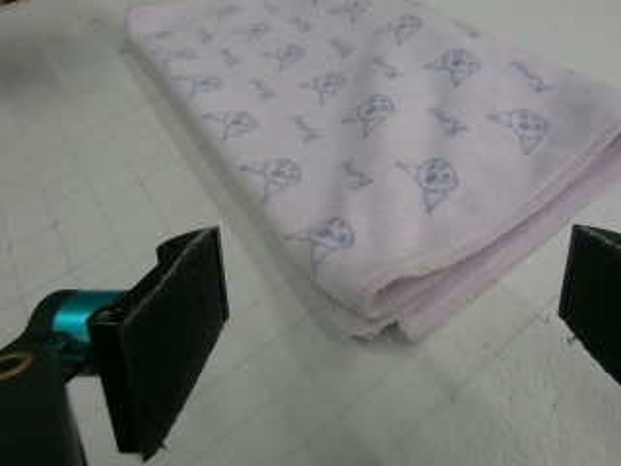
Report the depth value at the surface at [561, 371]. Close to 13.6 cm.
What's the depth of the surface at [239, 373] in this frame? Close to 15.9 cm.
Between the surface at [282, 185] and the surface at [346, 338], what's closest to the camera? It looks like the surface at [346, 338] is nearer.
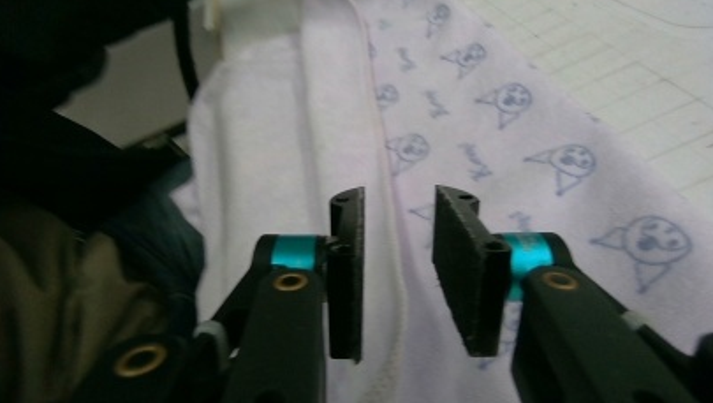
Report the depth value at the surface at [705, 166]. Close to 15.8 cm.
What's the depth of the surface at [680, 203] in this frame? Close to 15.1 cm.
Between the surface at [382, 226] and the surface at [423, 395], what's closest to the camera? It looks like the surface at [423, 395] is nearer.
